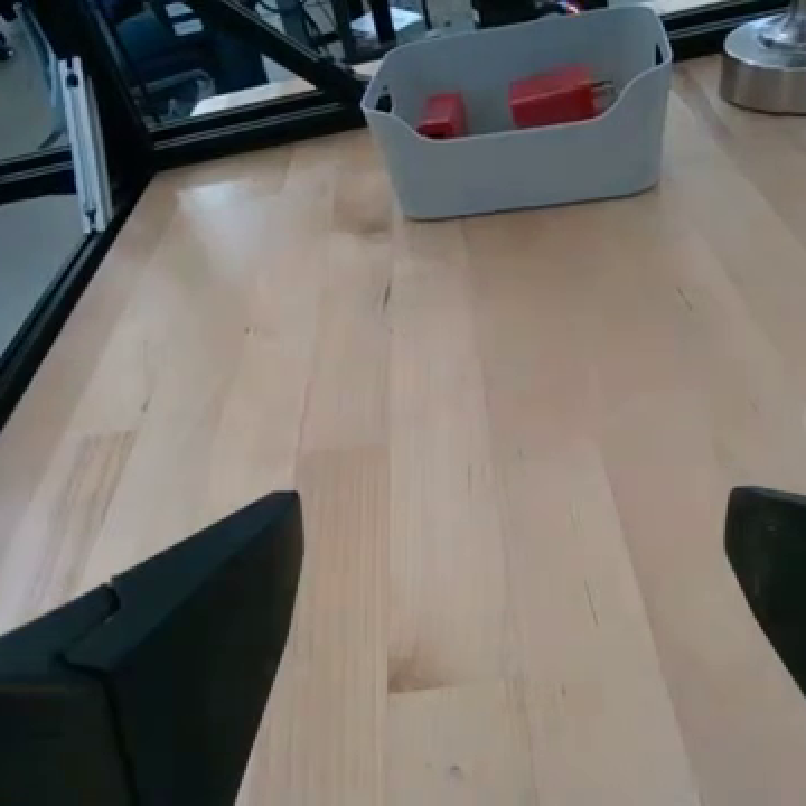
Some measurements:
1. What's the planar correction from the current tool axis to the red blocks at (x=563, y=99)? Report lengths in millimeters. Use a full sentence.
The sideways and vertical offset from the gripper's axis to the red blocks at (x=563, y=99) is 59 millimeters right and 74 millimeters up.
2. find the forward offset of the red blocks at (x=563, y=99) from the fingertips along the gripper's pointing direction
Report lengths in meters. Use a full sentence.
Along the gripper's pointing direction, the red blocks at (x=563, y=99) lies ahead of the fingertips by 0.424 meters.
